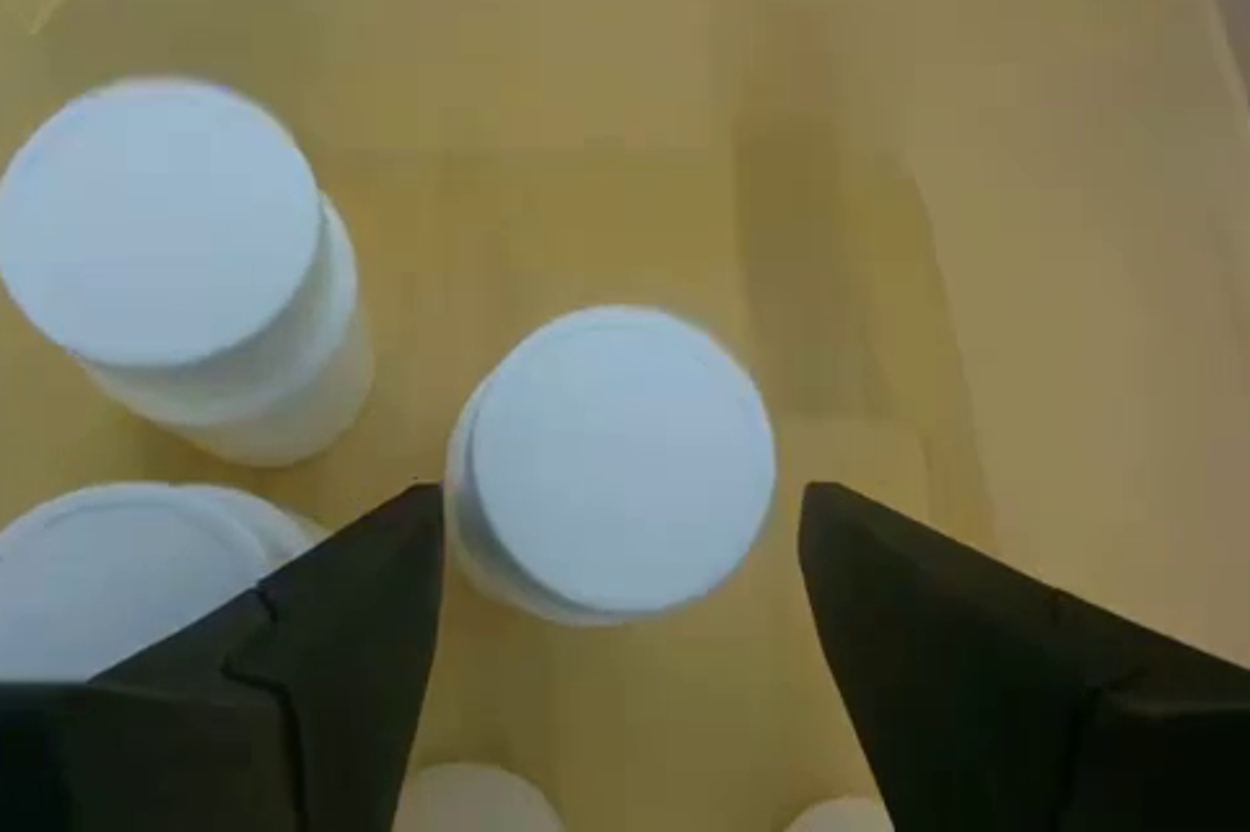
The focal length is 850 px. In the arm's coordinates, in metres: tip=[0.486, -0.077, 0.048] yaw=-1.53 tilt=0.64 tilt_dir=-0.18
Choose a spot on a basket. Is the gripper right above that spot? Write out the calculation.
Basket: pixel (958, 211)
Spot straight below the gripper: (628, 513)
Error right in the image ~ 0.095 m
Error up in the image ~ 0.077 m
Image right, in the arm's axes = (cos(yaw), sin(yaw)) = (cos(-1.53), sin(-1.53)) = (0.041, -0.999)
Image up, in the arm's axes = (-sin(yaw), cos(yaw)) = (0.999, 0.041)
Move = error right * image right + error up * image up = 0.095 * (0.041, -0.999) + 0.077 * (0.999, 0.041) = (0.081, -0.092) m
New position = tip + move = (0.486, -0.077) + (0.081, -0.092) = (0.567, -0.169) m
Length of the move = sqrt(0.081**2 + (-0.092)**2) = 0.123 m
Lined up (within 0.02 m)? 0.123 >= 0.02, so no
